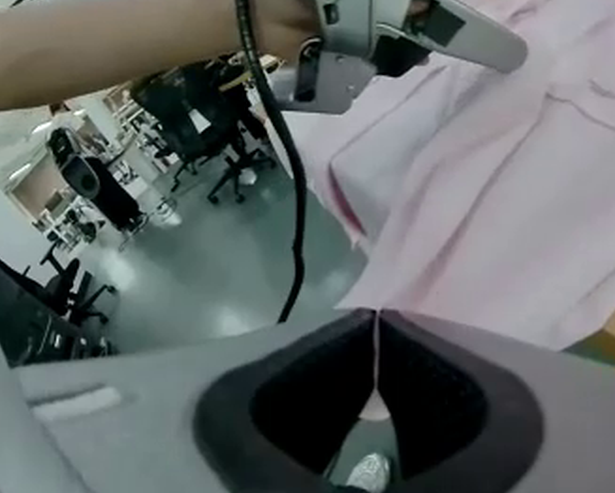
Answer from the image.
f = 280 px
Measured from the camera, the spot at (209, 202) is 251.5cm away.
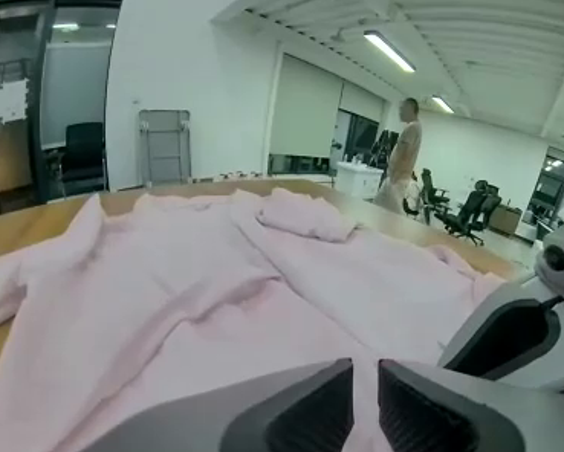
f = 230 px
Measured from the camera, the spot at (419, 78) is 365.5cm away.
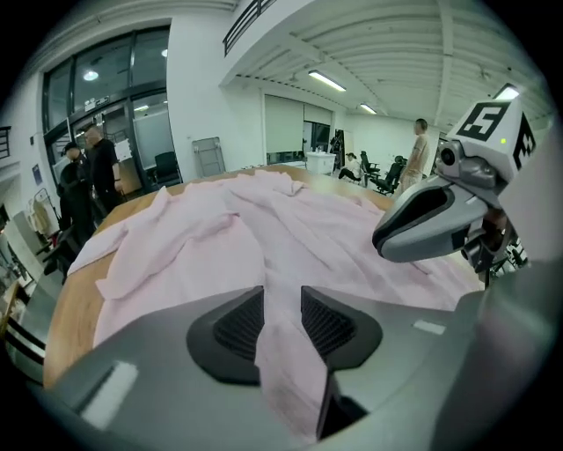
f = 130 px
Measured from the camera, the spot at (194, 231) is 21.8cm away.
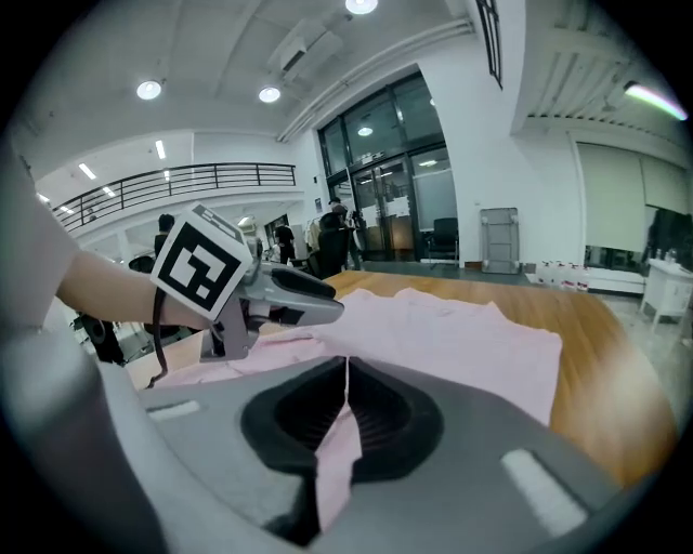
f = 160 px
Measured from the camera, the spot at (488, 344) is 19.6cm away.
